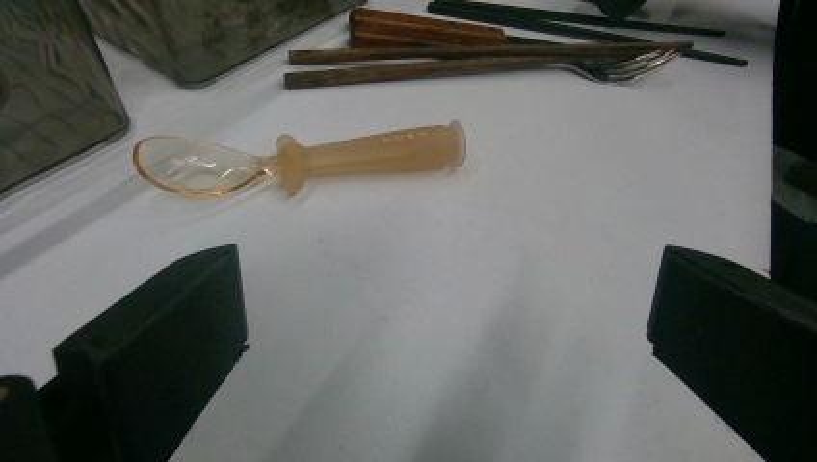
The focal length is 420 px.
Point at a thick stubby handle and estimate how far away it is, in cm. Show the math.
Position in the image: (424, 149)
Edges: (277, 165), (466, 150)
Span in pixels = √((466 - 277)² + (165 - 150)²) = 190 px
True span ≈ 8.4 cm
Distance = focal length × true span / span in pixels = 420 × 8.4 / 190 = 18.6 cm
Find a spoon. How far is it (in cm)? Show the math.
Position in the image: (191, 168)
Edges: (138, 169), (465, 153)
Span in pixels = √((465 - 138)² + (169 - 153)²) = 327 px
True span ≈ 13.7 cm
Distance = focal length × true span / span in pixels = 420 × 13.7 / 327 = 17.6 cm
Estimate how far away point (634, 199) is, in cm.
20.4
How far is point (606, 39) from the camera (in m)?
0.30
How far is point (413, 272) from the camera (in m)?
0.16
